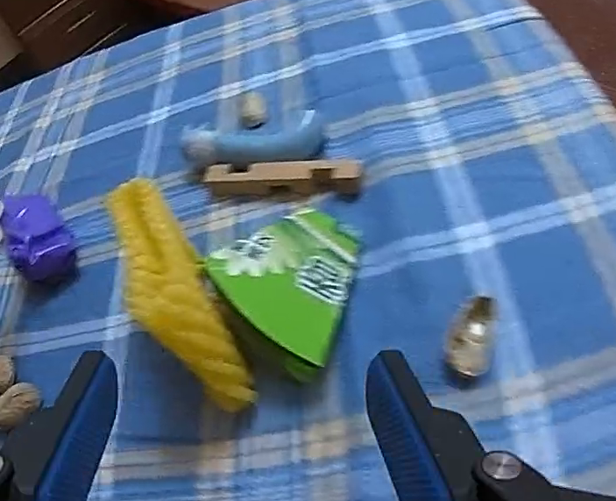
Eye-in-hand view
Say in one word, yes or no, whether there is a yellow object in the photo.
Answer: Yes
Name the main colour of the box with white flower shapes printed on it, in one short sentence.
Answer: The box is mainly green.
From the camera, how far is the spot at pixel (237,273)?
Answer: approximately 18.1 cm
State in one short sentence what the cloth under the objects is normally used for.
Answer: It is normally used to cover and protect a table.
